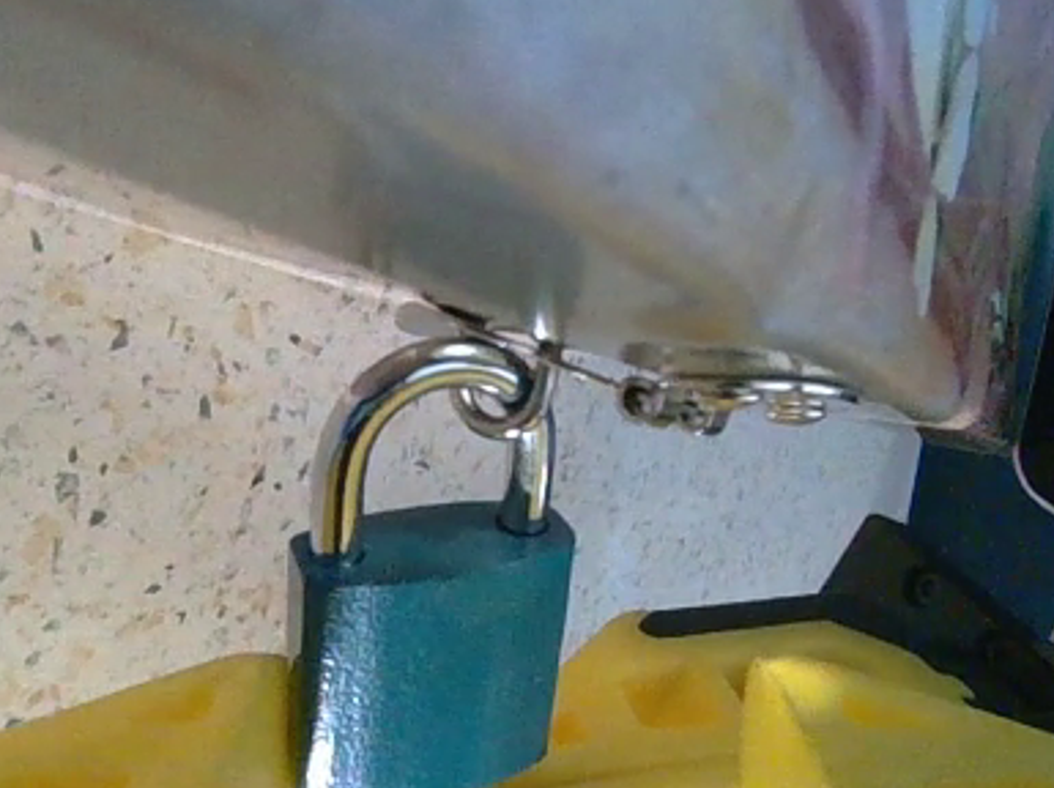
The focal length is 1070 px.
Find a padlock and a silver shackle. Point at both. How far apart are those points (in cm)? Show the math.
Padlock: at (425, 611), depth ≈ 8.7 cm
Silver shackle: at (439, 365), depth ≈ 9.0 cm
Offset across the image ≈ 2.0 cm
Depth offset = 9.0 - 8.7 = 0.3 cm
Straight-line distance = √(offset across the image² + depth offset²) = √(2.0² + 0.3²) = 2.0 cm
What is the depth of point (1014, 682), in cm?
14.1
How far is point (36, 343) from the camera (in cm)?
11.2
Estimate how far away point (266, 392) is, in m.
0.143
